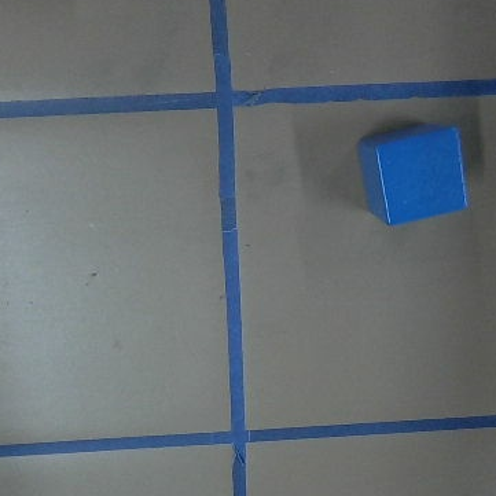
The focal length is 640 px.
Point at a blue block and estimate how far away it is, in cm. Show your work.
Position in the image: (411, 166)
Edges: (406, 129), (423, 217)
Apparent size = √((423 − 406)² + (217 − 129)²) = 90 px
Real size ≈ 5.3 cm
Depth = focal length × real size / apparent size = 640 × 5.3 / 90 = 37.7 cm
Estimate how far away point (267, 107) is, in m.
0.406
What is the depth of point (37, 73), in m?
0.394
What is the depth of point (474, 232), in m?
0.436
